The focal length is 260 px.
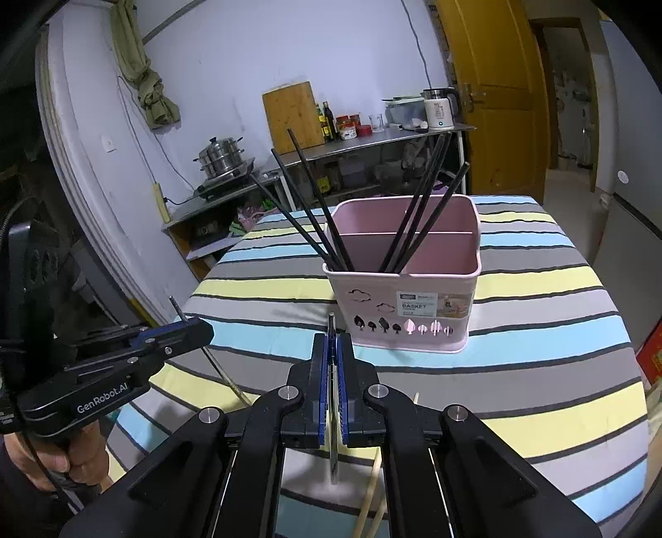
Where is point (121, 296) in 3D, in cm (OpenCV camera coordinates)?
(-123.0, 10.8, 113.6)

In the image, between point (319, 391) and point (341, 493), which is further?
point (341, 493)

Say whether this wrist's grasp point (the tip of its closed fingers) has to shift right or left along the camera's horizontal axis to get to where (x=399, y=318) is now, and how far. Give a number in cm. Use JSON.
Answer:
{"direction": "right", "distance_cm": 7.0}

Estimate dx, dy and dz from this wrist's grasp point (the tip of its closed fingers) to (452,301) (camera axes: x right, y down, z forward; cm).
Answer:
(10.9, -1.6, 7.8)

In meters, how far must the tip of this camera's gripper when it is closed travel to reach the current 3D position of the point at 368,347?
0.170

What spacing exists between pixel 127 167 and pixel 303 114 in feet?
3.540

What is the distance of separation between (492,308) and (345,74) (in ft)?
5.371

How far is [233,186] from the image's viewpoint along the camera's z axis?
1.213 metres

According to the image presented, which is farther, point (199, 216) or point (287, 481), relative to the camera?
point (199, 216)

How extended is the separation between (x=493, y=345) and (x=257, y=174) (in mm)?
1365

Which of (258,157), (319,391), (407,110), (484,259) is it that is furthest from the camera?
(258,157)

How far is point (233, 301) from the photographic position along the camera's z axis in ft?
1.401

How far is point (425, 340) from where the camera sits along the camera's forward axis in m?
0.255

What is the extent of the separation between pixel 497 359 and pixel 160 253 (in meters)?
1.495

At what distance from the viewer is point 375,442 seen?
0.064 m

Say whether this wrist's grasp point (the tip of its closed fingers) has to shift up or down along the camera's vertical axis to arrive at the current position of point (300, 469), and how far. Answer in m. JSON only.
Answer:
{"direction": "down", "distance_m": 0.148}

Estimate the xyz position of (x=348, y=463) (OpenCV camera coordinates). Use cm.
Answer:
(1.8, 17.2, 19.0)

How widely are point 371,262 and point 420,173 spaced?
144.4 centimetres

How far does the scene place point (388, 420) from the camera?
0.064m

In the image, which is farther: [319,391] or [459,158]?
[459,158]

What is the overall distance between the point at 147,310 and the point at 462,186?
6.430ft

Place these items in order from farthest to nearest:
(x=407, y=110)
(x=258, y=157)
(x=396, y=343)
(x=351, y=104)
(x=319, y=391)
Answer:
1. (x=258, y=157)
2. (x=351, y=104)
3. (x=407, y=110)
4. (x=396, y=343)
5. (x=319, y=391)

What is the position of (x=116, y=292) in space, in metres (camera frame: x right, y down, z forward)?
(-1.257, 0.088, 1.115)

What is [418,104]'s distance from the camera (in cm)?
116.2

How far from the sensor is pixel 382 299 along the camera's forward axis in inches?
9.28

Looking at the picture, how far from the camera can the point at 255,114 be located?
4.392 ft

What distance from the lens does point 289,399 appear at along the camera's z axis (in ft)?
0.242
